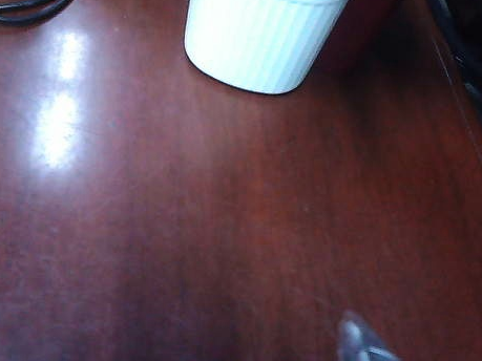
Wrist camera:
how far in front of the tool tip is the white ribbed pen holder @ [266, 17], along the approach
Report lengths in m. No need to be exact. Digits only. 0.19
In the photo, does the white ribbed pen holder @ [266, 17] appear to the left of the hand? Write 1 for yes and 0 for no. 0
